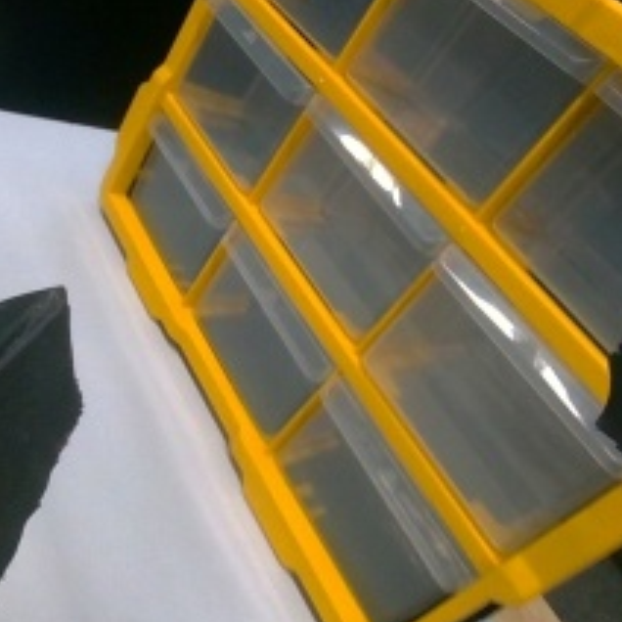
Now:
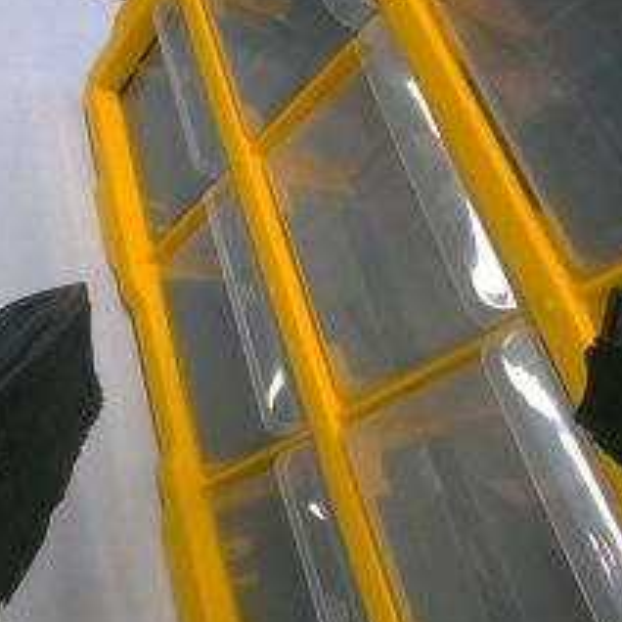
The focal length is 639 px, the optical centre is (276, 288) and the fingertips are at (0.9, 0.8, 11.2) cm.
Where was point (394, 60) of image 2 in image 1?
[335, 118]
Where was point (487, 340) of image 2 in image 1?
[435, 263]
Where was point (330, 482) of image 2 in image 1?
[362, 399]
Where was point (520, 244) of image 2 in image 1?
[438, 202]
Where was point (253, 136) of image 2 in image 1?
[247, 192]
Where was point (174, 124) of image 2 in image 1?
[183, 201]
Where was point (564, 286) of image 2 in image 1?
[467, 215]
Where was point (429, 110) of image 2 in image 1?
[366, 143]
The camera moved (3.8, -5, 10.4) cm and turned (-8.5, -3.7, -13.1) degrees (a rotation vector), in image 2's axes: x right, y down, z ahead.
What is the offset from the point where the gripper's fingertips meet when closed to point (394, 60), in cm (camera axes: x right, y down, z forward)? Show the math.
In image 1: (335, 118)
Lens distortion: small
With the camera's turn undone = (335, 118) rotated by (8.5, 3.7, 13.1) degrees = (431, 34)
Shift in x = 431 - 394 = 37 px
Pixels from centre = 431 - 276 = 155 px
Depth = (focal length × move right - pixels from centre × move ahead) / shift = (639 × 3.8 - 155 × 10.4) / 37 = (2428.2 - 1612) / 37 = 816.2 / 37 = 22.1 cm
Right of the camera = (x - centre x) × depth / focal length = (394 - 276) × 22.1 / 639 = 4.1 cm
Down from the camera = (y - centre y) × depth / focal length = (60 - 288) × 22.1 / 639 = -7.9 cm
Offset = (right, down, depth) - fingertips = (4.1, -7.9, 22.1) - (0.9, 0.8, 11.2) = (3.2, -8.7, 10.9) cm
Is that point where the fingertips would close? no
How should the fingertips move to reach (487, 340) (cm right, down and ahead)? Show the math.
In image 1: (435, 263)
Lens distortion: small
With the camera's turn undone = (435, 263) rotated by (8.5, 3.7, 13.1) degrees = (494, 209)
Shift in y = 209 - 340 = -131 px
Pixels from centre = 209 - 288 = -79 px
Depth = (focal length × move down - pixels from centre × move ahead) / shift = (639 × (-5) - (-79) × 10.4) / (-131) = (-3195 - (-821.6)) / (-131) = -2373.4 / (-131) = 18.1 cm
Right of the camera = (x - centre x) × depth / focal length = (487 - 276) × 18.1 / 639 = 6.0 cm
Down from the camera = (y - centre y) × depth / focal length = (340 - 288) × 18.1 / 639 = 1.5 cm
Offset = (right, down, depth) - fingertips = (6.0, 1.5, 18.1) - (0.9, 0.8, 11.2) = (5.1, 0.7, 6.9) cm
Is that point where the fingertips would close? no
